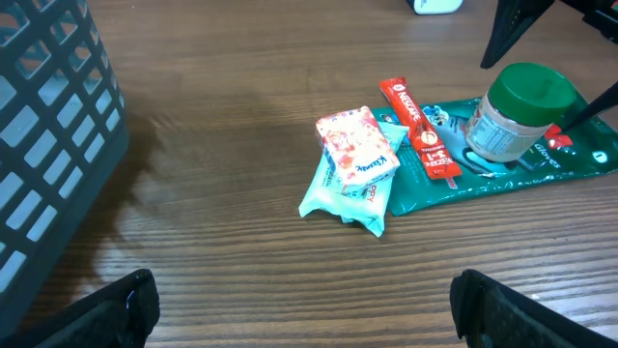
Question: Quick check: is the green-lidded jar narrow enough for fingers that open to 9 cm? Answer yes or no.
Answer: yes

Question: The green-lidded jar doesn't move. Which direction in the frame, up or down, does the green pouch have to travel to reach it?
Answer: up

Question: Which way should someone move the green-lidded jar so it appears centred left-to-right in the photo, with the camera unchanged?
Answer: left

